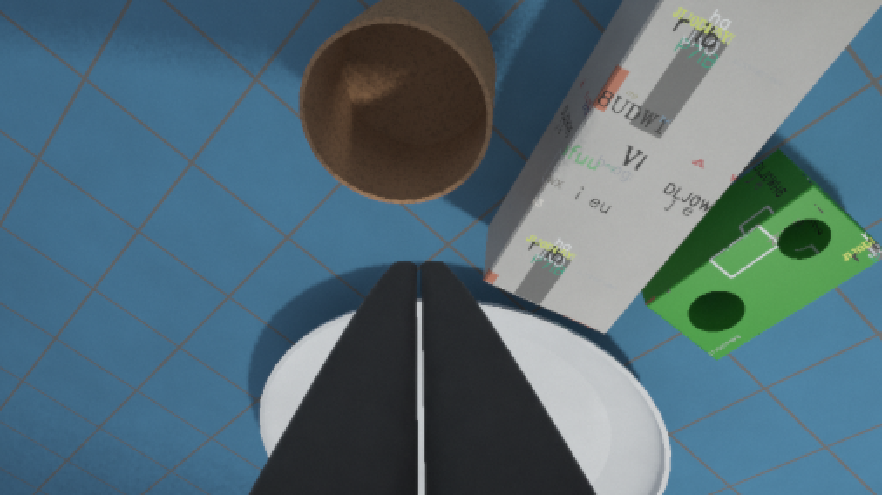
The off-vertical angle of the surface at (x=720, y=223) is 0°.
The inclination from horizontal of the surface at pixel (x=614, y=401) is 20°.
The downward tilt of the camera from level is 55°.
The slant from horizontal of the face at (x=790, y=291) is 0°.
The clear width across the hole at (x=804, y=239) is 0.6 in.
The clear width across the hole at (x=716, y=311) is 0.8 in.
